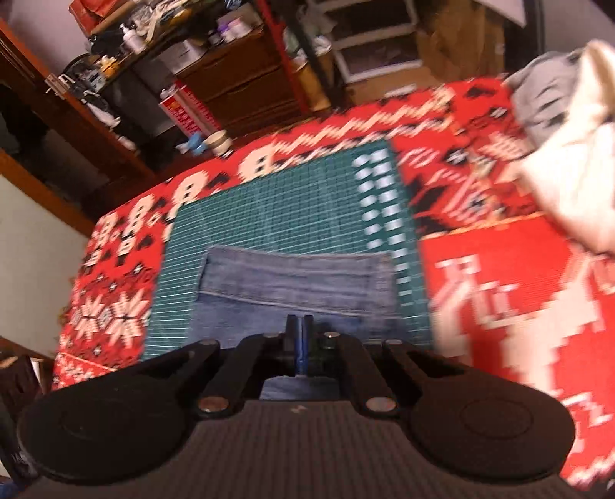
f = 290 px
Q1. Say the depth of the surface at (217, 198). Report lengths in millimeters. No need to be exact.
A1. Estimated at 352 mm.

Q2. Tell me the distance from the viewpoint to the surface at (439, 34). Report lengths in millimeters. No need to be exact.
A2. Maybe 808 mm.

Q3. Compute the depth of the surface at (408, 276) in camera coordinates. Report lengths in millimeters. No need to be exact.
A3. Estimated at 199 mm.

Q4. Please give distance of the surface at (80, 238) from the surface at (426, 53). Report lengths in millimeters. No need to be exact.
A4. I'd say 1879 mm.

